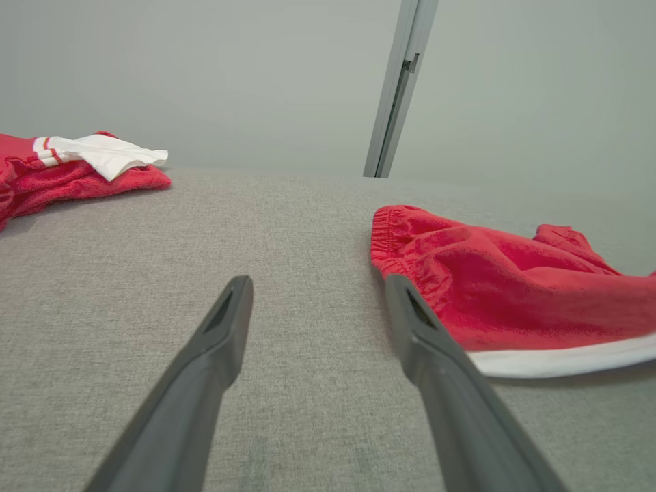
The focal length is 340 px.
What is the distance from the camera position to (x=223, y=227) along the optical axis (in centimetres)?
28.7

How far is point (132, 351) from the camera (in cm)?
17.9

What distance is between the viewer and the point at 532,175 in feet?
2.79

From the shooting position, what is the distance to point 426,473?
15.4 centimetres

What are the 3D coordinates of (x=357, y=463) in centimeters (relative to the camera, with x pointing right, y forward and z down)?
(1.4, 15.2, 10.3)

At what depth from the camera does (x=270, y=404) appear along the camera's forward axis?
0.546ft

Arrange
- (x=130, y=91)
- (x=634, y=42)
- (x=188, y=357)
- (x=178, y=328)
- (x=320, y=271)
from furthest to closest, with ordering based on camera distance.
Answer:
1. (x=634, y=42)
2. (x=130, y=91)
3. (x=320, y=271)
4. (x=178, y=328)
5. (x=188, y=357)

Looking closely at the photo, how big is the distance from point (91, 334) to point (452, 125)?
76.2 centimetres

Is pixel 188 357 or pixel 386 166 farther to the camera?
pixel 386 166

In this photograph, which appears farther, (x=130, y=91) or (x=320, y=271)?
(x=130, y=91)

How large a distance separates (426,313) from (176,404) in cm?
6.2

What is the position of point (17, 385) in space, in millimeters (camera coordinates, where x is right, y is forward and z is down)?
(-152, 155, 68)

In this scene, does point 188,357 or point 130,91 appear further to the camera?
point 130,91

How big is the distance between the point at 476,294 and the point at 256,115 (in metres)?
0.58

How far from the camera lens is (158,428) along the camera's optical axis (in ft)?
0.19

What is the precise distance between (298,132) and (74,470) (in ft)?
2.14

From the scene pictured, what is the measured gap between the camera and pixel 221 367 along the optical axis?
7.7 centimetres

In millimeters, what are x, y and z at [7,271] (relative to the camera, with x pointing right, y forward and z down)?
(-213, 214, 17)

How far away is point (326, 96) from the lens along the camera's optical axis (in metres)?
0.67

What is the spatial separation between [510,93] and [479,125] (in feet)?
0.28

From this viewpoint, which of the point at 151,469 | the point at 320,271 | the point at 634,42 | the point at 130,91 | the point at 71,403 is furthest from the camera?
the point at 634,42

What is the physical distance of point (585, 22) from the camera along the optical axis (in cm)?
66.1

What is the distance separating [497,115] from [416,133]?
18.5 centimetres
